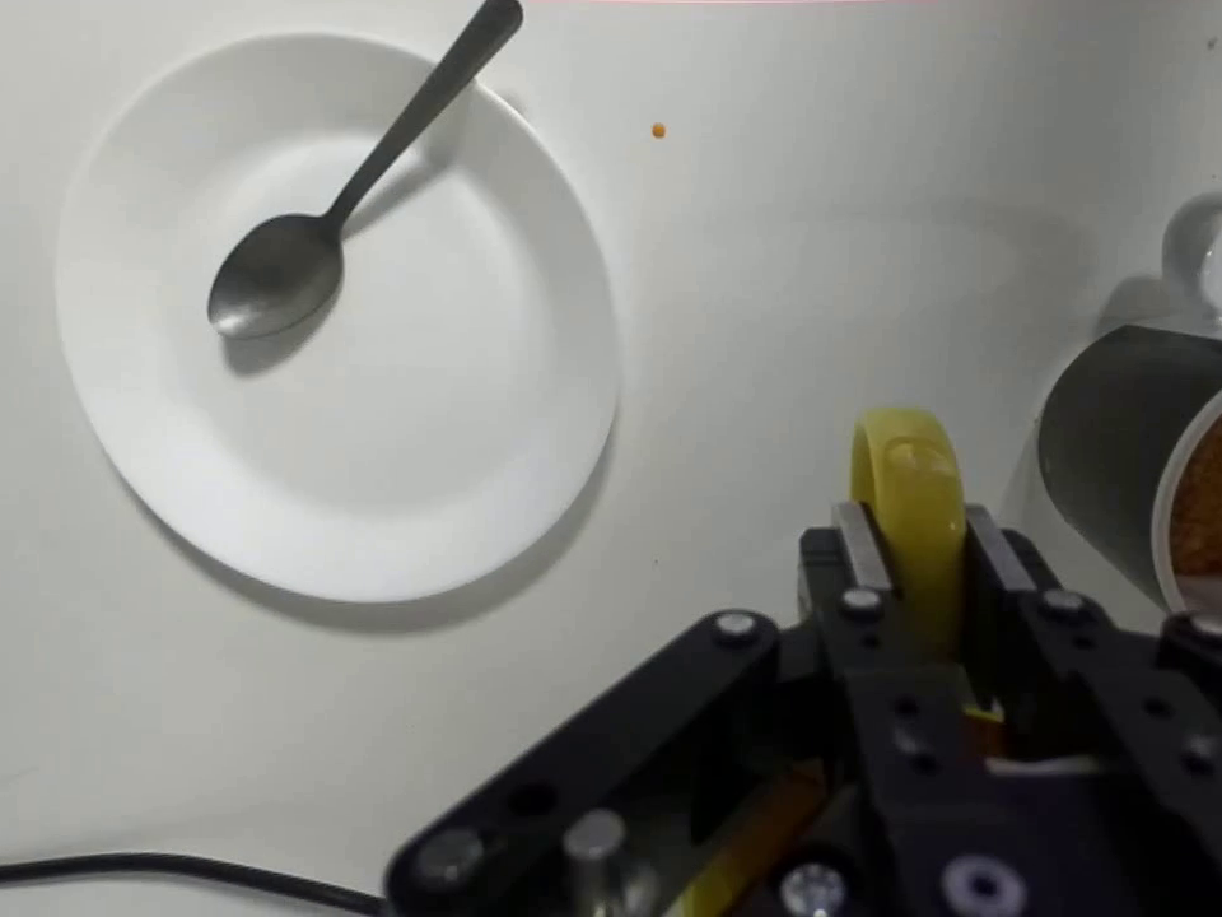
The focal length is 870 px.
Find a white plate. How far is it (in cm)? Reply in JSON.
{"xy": [359, 450], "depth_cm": 30.9}
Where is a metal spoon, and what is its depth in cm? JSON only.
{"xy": [279, 271], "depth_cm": 28.2}
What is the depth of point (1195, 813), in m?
0.080
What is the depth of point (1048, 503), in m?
0.310
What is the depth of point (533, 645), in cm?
32.9
